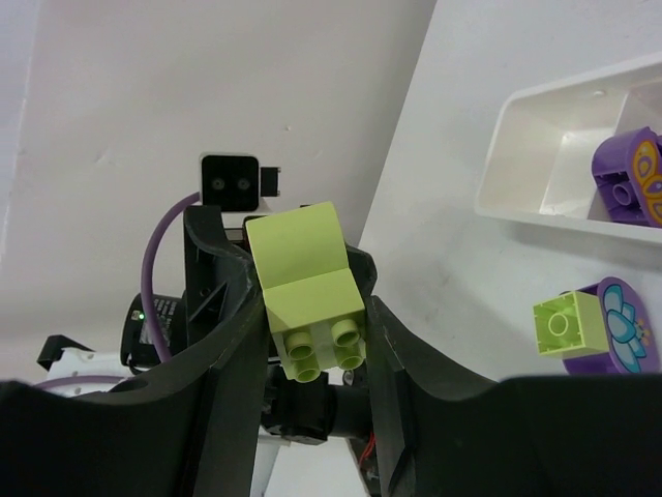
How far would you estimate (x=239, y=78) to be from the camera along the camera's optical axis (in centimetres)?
66.1

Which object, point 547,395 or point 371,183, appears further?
point 371,183

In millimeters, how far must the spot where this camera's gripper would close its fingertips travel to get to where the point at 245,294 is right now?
35

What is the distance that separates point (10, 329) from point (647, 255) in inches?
32.84

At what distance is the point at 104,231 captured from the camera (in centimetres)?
65.9

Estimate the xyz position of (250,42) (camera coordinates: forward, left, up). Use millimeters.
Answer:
(653, 132, 335)

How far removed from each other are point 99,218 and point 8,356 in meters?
0.276

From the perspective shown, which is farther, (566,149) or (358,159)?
(358,159)

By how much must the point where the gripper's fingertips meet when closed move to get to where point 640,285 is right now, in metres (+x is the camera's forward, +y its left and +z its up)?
(0.103, -0.197, -0.002)

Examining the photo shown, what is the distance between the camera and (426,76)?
612mm

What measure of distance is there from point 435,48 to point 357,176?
0.247 metres

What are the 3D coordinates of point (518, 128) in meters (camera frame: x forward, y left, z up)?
(0.322, -0.147, 0.097)

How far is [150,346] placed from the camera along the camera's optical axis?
30.2cm

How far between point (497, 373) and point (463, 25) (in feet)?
1.478

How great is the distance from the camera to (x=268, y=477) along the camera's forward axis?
2.902 ft

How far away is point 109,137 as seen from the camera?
628mm

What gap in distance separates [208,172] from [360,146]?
0.487 meters

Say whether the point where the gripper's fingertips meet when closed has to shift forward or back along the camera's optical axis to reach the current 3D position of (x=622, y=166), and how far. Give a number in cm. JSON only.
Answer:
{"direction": "forward", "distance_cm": 7.1}

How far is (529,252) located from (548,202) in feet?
0.144

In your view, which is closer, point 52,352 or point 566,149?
point 566,149

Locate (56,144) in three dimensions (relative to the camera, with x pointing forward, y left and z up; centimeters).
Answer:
(61.1, 41.8, 16.2)

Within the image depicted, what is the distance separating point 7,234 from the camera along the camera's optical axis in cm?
62.3

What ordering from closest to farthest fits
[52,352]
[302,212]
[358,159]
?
1. [302,212]
2. [52,352]
3. [358,159]

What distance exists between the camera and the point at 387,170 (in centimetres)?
67.3

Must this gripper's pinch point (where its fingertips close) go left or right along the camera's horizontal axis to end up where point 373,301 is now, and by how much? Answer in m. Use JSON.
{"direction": "right", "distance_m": 0.019}

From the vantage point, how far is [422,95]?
0.612 metres

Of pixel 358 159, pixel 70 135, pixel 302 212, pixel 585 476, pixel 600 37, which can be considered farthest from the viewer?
pixel 358 159
